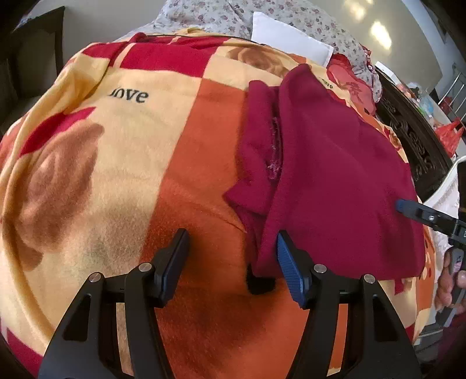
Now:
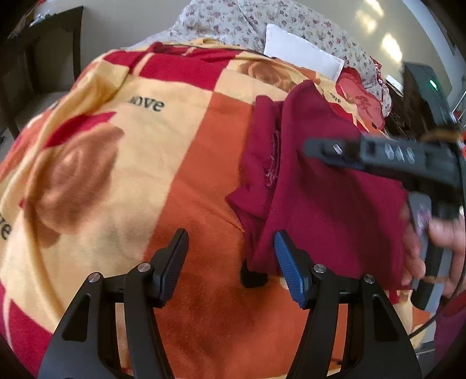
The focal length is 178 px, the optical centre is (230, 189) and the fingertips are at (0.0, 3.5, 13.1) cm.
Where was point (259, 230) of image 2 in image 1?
[261, 229]
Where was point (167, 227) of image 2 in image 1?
[160, 235]
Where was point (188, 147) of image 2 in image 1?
[177, 140]
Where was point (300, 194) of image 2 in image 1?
[304, 187]
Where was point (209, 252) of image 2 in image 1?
[209, 259]
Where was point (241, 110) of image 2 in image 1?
[234, 97]
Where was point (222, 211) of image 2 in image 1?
[220, 211]
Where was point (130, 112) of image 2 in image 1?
[111, 106]
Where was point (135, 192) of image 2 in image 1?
[119, 197]
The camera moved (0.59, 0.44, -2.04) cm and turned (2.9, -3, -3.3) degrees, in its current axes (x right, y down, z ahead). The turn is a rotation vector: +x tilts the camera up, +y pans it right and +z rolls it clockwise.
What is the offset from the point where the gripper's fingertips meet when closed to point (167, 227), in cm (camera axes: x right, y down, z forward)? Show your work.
Same point in image 1: (160, 235)
Lens distortion: small
Corrected for the turn = (160, 235) rotated by (-2.9, 3, 3.3) degrees = (167, 240)
Shift in y = 240 - 227 = 13 px
Pixels from centre = 240 - 189 = 51 px
Depth = (focal length · move down - pixels from centre · move ahead) / shift = (178 · 0.44 - 51 · (-2.04)) / 13 = (78.32 - (-104.04)) / 13 = 182.36 / 13 = 14.0 cm
Right of the camera ≈ -5.2 cm
Down from the camera ≈ 3.2 cm
Offset = (right, down, depth) - fingertips = (-5.2, 3.2, 14.0) - (0.0, 3.5, 13.1) = (-5.2, -0.3, 0.9) cm
Would the fingertips close on that exact spot? no
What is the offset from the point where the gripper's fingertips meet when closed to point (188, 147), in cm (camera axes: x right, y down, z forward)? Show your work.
Same point in image 1: (177, 140)
Lens distortion: small
Corrected for the turn = (177, 140) rotated by (-2.9, 3, 3.3) degrees = (190, 148)
Shift in x = 190 - 188 = 2 px, too small to triangulate
Depth ≈ 17.5 cm
Right of the camera ≈ -4.3 cm
Down from the camera ≈ -4.3 cm
Offset = (right, down, depth) - fingertips = (-4.3, -4.3, 17.5) - (0.0, 3.5, 13.1) = (-4.3, -7.8, 4.4) cm
Would the fingertips close on that exact spot? no
